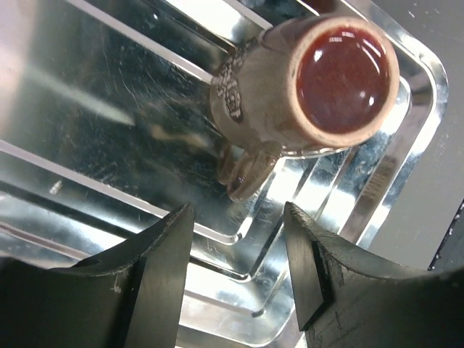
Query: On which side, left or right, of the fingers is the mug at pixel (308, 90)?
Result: right
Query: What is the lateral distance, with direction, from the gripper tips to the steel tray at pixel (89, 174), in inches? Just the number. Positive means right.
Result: -3
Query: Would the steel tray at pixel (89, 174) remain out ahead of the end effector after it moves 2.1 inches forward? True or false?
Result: False
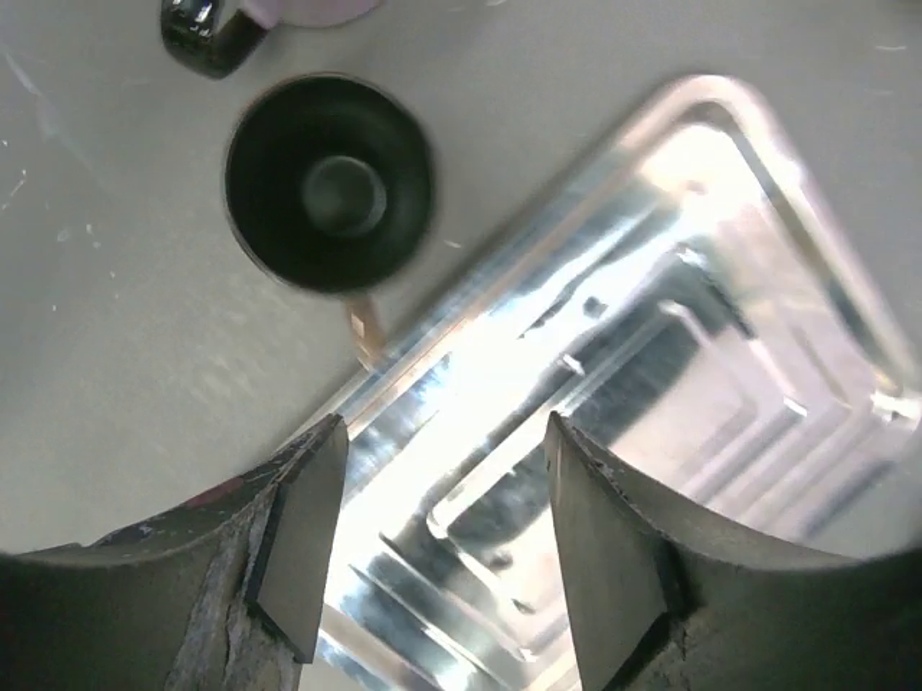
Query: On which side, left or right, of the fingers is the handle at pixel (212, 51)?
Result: left
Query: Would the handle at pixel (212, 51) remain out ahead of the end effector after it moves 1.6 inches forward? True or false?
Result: True
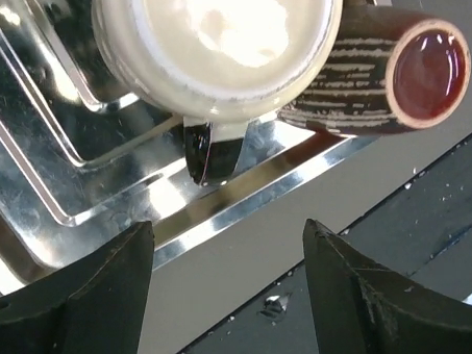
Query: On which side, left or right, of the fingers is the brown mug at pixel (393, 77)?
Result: right
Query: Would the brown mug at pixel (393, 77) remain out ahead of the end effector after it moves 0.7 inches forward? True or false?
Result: True
